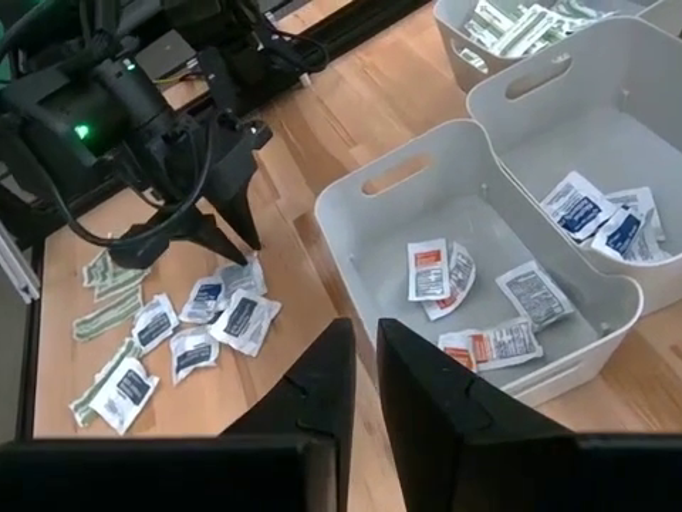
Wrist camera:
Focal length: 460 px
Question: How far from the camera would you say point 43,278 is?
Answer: 56.1 cm.

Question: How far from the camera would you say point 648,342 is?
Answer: 29.5 cm.

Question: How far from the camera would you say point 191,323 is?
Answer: 43.0 cm.

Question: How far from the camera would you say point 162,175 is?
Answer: 35.9 cm.

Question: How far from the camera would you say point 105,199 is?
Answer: 60.9 cm.

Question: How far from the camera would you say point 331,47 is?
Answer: 60.2 cm.

